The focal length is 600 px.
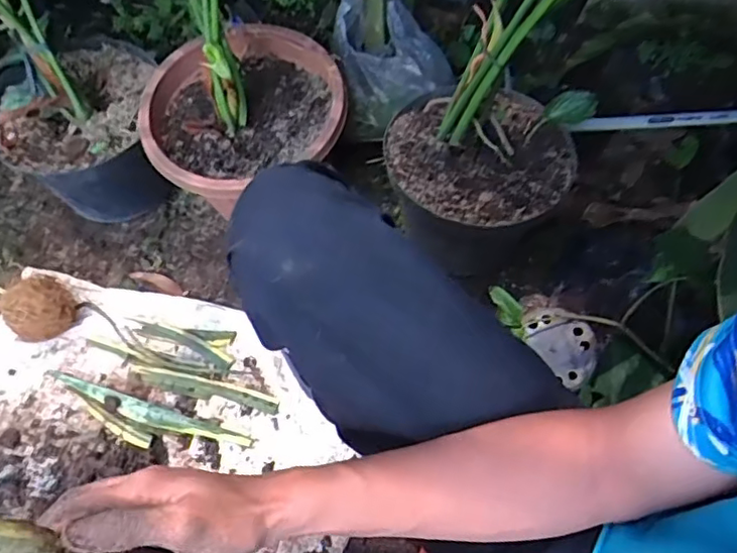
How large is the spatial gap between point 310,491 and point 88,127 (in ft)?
2.476

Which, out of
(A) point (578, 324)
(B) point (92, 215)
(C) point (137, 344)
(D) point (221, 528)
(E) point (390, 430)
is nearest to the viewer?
(D) point (221, 528)

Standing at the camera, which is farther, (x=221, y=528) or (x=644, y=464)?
(x=644, y=464)

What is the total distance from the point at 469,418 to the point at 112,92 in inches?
31.50

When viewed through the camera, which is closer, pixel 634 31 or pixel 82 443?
pixel 82 443

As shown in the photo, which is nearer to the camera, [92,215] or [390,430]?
[390,430]

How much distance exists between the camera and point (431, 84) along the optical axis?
1028 mm

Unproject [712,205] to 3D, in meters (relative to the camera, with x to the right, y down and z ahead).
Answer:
(0.469, -0.097, 0.816)

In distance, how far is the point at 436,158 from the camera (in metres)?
0.856

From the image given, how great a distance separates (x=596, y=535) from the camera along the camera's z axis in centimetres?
42.5

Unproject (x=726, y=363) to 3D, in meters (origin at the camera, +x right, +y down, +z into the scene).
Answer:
(0.198, 0.048, 0.330)

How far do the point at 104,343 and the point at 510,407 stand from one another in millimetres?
702

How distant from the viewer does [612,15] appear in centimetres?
123.3

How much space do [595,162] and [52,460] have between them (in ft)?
3.355

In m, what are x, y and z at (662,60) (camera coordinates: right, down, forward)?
(0.593, -0.436, 1.206)

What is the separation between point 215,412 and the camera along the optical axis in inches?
33.97

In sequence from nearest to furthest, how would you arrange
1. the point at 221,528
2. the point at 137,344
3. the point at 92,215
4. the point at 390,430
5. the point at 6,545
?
the point at 6,545 → the point at 221,528 → the point at 390,430 → the point at 137,344 → the point at 92,215

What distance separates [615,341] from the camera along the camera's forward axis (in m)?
0.815

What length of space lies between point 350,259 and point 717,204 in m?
0.638

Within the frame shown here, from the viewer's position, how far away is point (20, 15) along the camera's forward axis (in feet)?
2.708

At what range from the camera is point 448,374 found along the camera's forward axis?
426 mm

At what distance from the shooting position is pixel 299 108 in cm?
89.3

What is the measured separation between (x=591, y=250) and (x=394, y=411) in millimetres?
672
